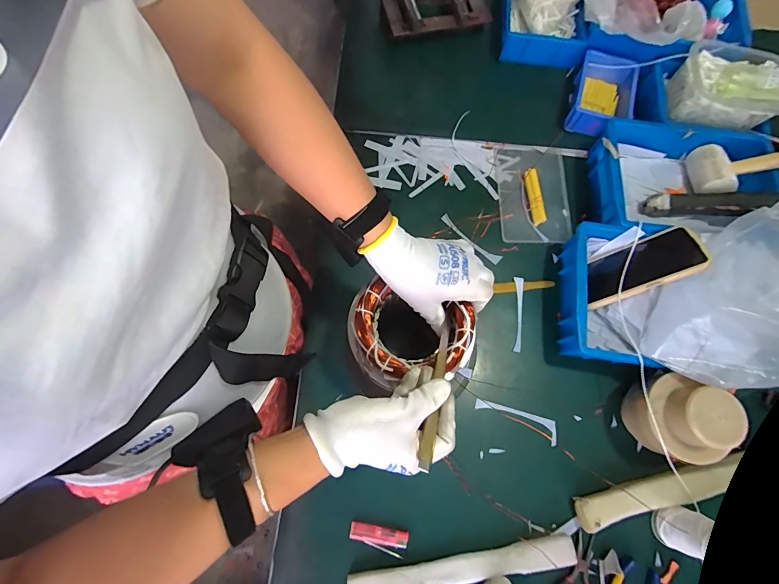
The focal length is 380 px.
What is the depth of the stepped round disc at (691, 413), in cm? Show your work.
Endpoints: (623, 399), (744, 440)
Real span: about 17.0 cm
Span in pixels = sqrt((744 - 623)^2 + (440 - 399)^2) = 128 px
Depth = focal length * real span / span in pixels = 380 * 17.0 / 128 = 50.5 cm
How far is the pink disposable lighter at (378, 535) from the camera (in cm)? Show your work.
Endpoints: (349, 529), (408, 541)
Real span: about 8.0 cm
Span in pixels = sqrt((408 - 349)^2 + (541 - 529)^2) = 60 px
Depth = focal length * real span / span in pixels = 380 * 8.0 / 60 = 50.7 cm
